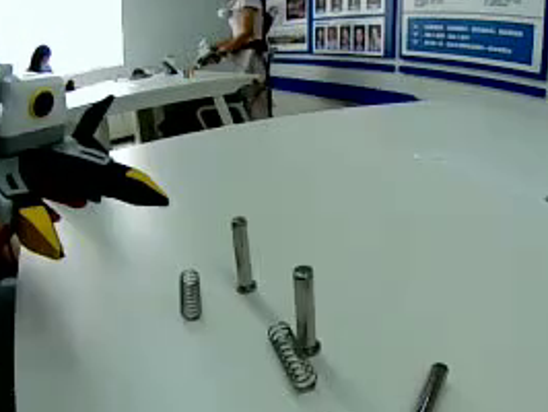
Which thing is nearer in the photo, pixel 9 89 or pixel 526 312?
pixel 526 312

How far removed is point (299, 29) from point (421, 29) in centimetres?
155.0

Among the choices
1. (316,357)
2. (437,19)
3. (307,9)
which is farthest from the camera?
(307,9)

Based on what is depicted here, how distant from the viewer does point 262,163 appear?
663mm

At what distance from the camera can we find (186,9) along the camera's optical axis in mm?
4308

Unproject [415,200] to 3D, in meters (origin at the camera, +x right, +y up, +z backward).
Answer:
(0.163, 0.008, -0.486)

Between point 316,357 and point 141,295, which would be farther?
point 141,295

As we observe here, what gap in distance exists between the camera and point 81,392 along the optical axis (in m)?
0.239

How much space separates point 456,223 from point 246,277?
0.233 meters

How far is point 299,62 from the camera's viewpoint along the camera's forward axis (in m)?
4.058

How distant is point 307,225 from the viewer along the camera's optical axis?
44.3 centimetres

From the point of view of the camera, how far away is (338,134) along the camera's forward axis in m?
0.824

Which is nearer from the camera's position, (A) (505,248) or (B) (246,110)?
(A) (505,248)

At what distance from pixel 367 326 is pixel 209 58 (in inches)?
107.06

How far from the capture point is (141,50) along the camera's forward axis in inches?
167.15

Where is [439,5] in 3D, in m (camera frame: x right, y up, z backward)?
(1.004, 1.344, -2.470)

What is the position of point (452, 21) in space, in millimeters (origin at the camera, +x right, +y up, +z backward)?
(1066, 1210, -2424)

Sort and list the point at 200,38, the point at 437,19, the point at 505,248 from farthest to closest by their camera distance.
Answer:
1. the point at 200,38
2. the point at 437,19
3. the point at 505,248

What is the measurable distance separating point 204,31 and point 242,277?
464.7cm

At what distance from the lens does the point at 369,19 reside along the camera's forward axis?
308.7 centimetres

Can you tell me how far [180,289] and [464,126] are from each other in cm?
77.8

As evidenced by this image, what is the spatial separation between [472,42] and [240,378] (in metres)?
2.663

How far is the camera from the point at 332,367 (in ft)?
0.808
